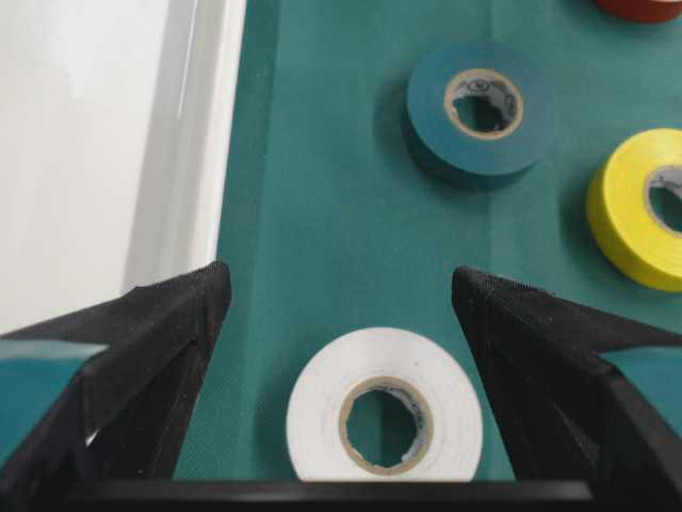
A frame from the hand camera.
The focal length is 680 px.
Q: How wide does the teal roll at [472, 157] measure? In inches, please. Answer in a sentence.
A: It's about 2.8 in across.
